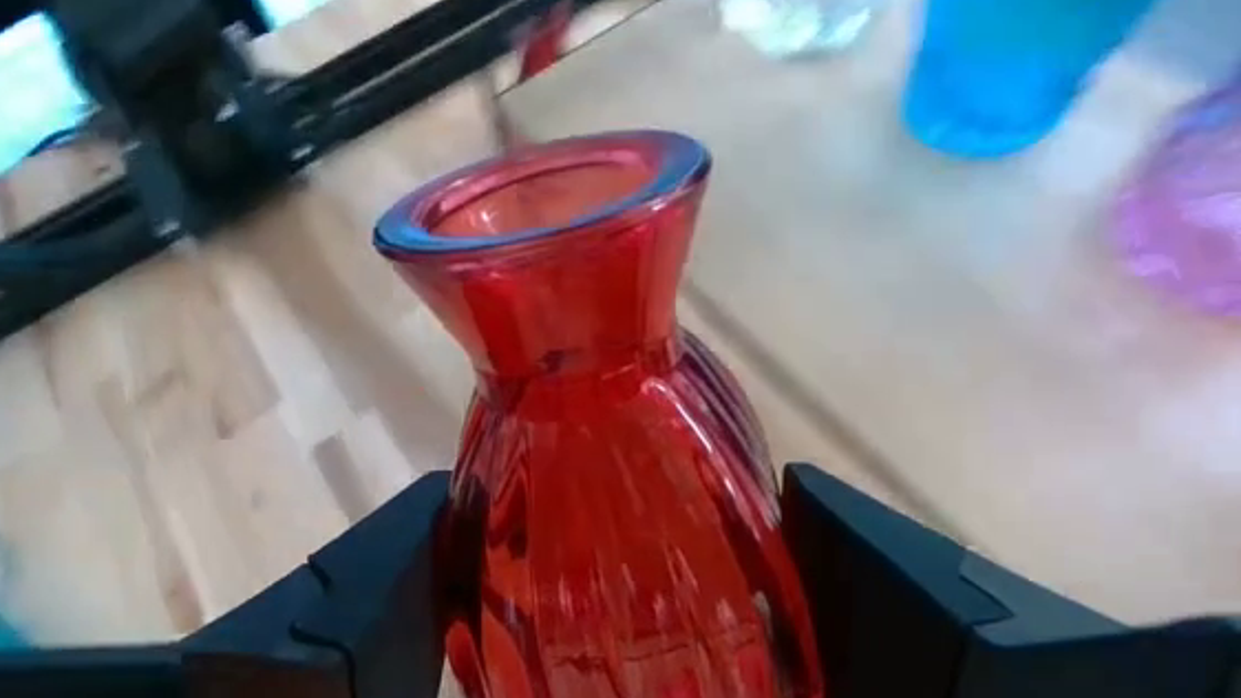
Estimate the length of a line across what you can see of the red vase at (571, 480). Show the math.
Real span ≈ 4.0 cm
Endpoints: (453, 503), (763, 443)
Span in pixels = √((763 − 453)² + (503 − 443)²) = 316 px
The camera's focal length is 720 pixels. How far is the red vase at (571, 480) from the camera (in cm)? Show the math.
Depth = focal length × real span ÷ span in pixels = 720 × 4.0 ÷ 316 = 9.1 cm
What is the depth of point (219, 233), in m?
0.520
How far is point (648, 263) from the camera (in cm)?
7.7
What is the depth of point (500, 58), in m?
0.568
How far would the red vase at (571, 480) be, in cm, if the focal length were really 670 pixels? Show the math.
Depth = focal length × real span ÷ span in pixels = 670 × 4.0 ÷ 316 = 8.5 cm
